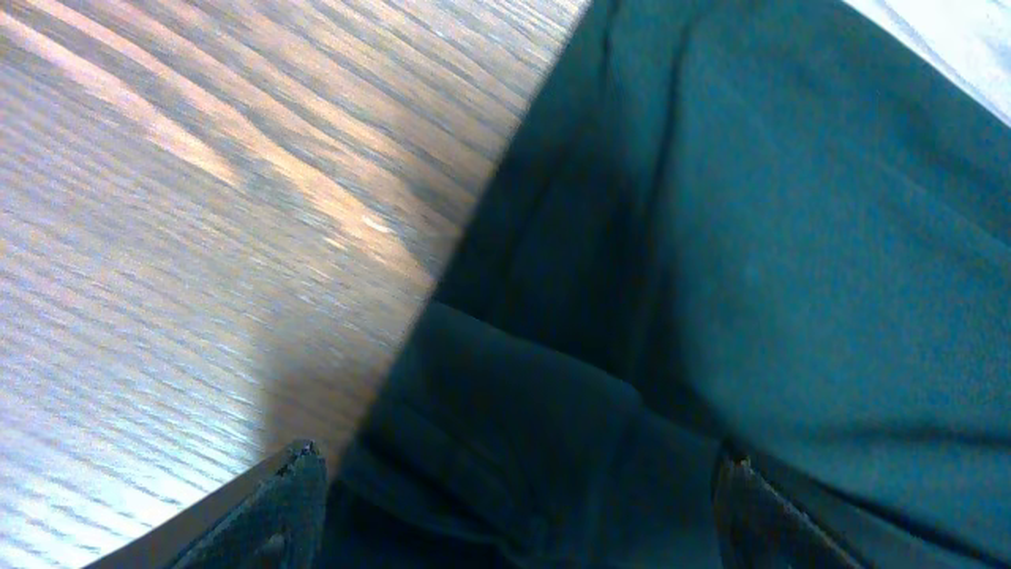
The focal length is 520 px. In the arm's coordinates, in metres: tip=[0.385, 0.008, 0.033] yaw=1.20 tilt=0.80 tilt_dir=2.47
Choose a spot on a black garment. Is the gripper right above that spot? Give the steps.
Black garment: at (729, 275)
Going straight down, the gripper lands at: (457, 458)
Gap right in the image ≈ 0.091 m
Gap up in the image ≈ 0.059 m
Image right, in the arm's axes = (cos(yaw), sin(yaw)) = (cos(1.20), sin(1.20)) = (0.362, 0.932)
Image up, in the arm's axes = (-sin(yaw), cos(yaw)) = (-0.932, 0.362)
Move = gap right × image right + gap up × image up = 0.091 × (0.362, 0.932) + 0.059 × (-0.932, 0.362) = (-0.022, 0.106) m
Target = tip + move = (0.385, 0.008) + (-0.022, 0.106) = (0.363, 0.114) m
Length of the move = √((-0.022)² + 0.106²) = 0.108 m
Lined up (within 0.02 m)? 0.108 ≥ 0.02, so no
